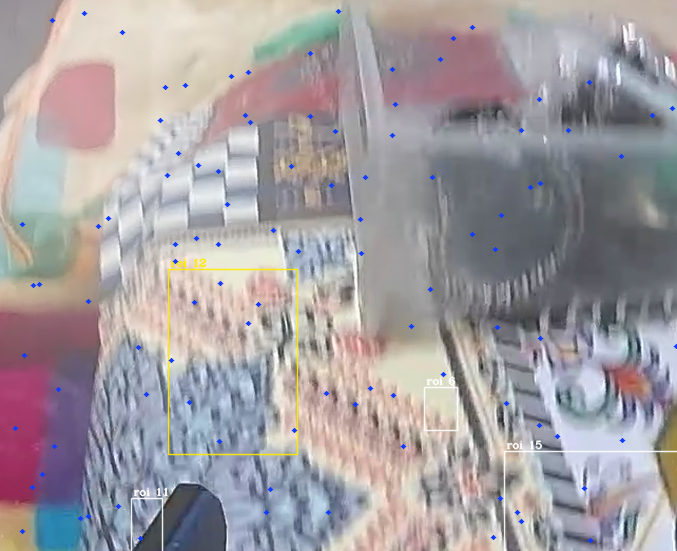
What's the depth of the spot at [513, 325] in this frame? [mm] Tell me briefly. Close to 213 mm.
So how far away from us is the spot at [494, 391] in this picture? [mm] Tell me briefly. Looks like 194 mm.
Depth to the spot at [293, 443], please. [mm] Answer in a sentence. The depth is 183 mm.
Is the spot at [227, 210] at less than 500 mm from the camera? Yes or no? Yes.
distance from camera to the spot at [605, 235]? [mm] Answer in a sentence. I'd say 188 mm.
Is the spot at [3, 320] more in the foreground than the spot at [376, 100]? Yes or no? No.
